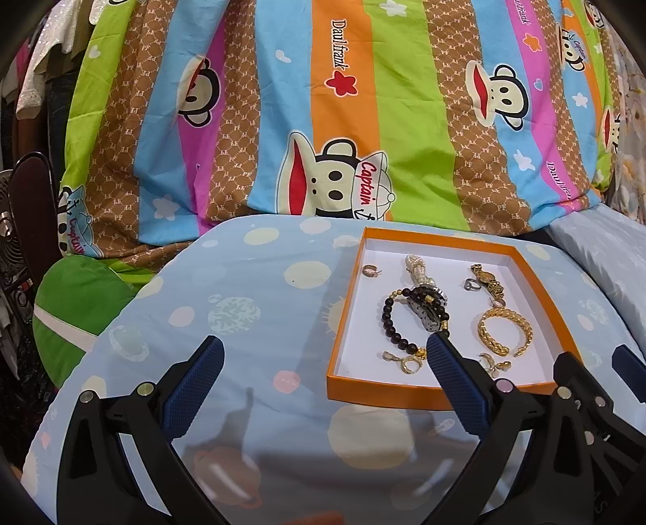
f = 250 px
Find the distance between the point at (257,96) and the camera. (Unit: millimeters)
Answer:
~423 mm.
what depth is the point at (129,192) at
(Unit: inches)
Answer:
~15.2 in.
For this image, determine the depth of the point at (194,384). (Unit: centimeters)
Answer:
~7.2 cm.
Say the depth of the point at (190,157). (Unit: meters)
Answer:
~0.470 m.
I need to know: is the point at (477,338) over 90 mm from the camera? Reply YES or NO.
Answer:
YES.
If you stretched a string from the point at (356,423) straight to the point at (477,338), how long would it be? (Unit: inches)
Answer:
~5.0 in.
